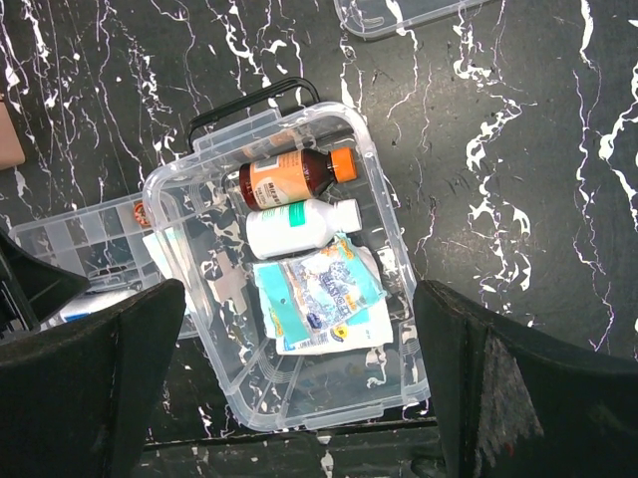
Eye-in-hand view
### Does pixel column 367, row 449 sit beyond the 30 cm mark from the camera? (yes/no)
yes

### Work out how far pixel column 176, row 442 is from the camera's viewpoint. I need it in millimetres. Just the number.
484

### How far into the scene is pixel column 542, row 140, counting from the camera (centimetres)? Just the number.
33.5

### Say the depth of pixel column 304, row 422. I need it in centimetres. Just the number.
29.8

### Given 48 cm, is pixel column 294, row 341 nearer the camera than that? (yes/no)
yes

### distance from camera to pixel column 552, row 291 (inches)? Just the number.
14.3

